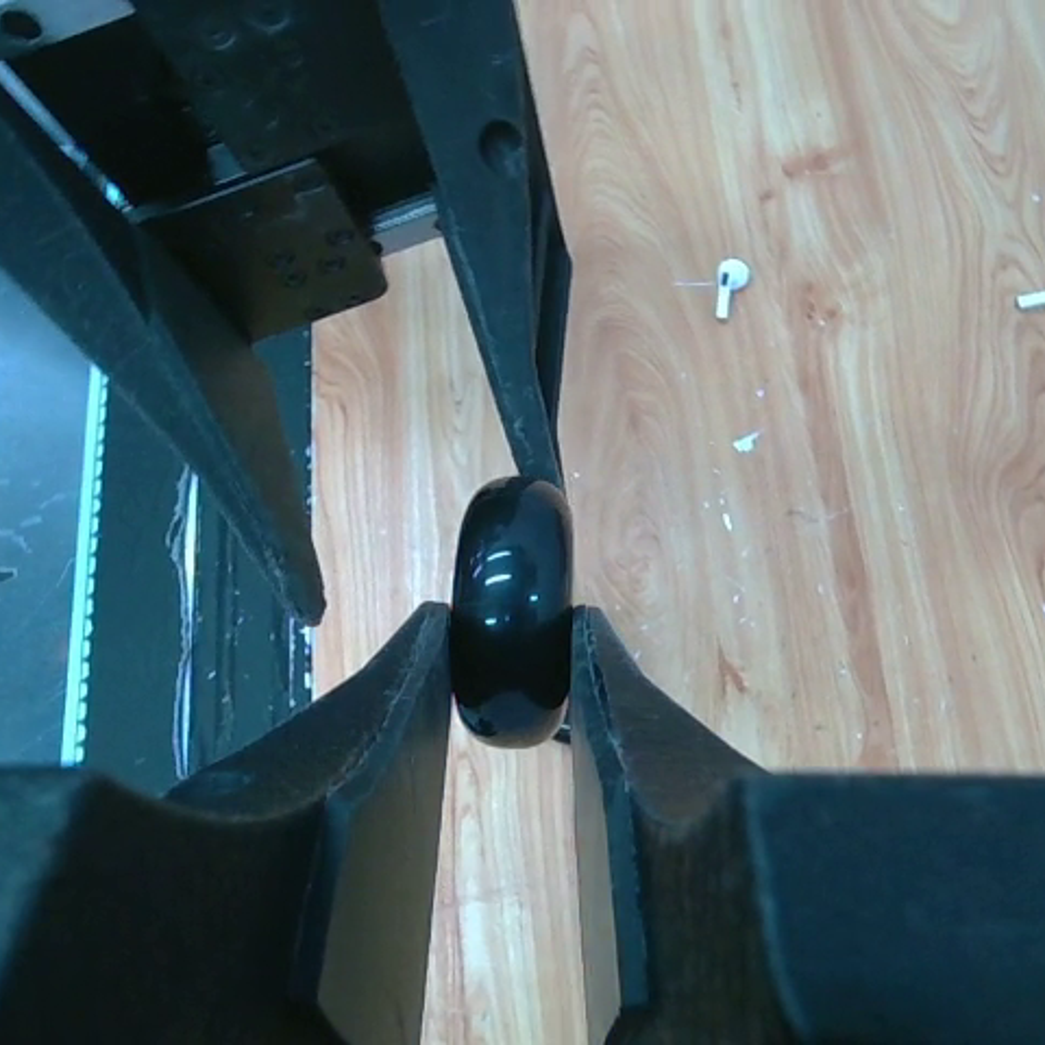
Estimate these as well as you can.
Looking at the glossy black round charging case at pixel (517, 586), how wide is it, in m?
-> 0.020 m.
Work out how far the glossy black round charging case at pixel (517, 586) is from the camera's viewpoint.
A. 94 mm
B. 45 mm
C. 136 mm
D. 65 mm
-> C. 136 mm
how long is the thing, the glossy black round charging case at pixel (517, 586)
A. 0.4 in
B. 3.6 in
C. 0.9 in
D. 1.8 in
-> D. 1.8 in
